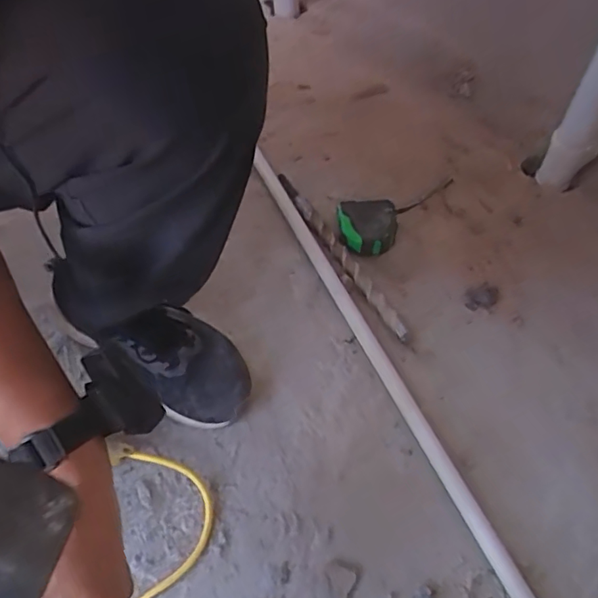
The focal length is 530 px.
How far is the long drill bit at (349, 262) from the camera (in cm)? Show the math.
Endpoints: (277, 176), (406, 340)
Actual size ≈ 29.1 cm
Size in the image = √((406 − 277)² + (340 − 176)²) = 209 px
Distance = focal length × actual size ÷ size in the image = 530 × 29.1 ÷ 209 = 73.8 cm
